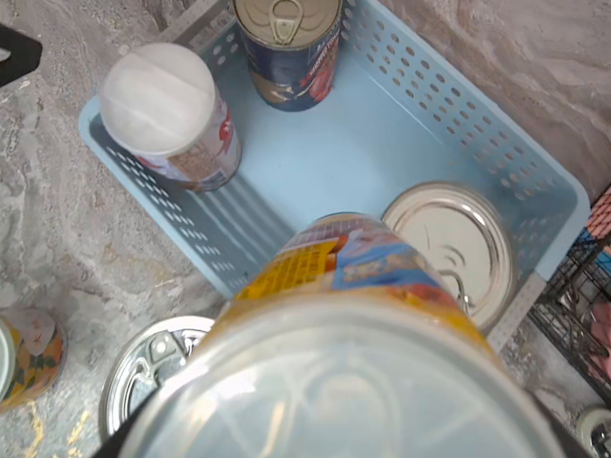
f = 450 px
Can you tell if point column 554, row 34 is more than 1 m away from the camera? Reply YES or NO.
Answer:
NO
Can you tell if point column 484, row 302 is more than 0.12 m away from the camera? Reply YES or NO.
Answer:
YES
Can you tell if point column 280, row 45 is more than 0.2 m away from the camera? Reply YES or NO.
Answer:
YES
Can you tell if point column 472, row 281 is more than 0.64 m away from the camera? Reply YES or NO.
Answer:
NO
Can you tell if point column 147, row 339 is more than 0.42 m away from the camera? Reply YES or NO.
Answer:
NO
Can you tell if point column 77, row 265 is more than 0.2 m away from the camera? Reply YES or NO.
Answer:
YES
